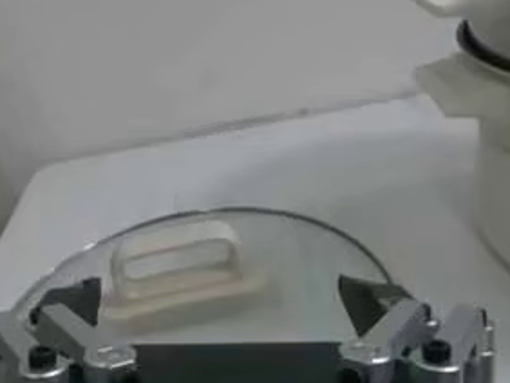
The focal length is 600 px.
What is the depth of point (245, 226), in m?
0.51
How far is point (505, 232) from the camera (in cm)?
38.1
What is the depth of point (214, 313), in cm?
41.6
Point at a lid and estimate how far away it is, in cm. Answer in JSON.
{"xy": [217, 275], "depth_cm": 39.6}
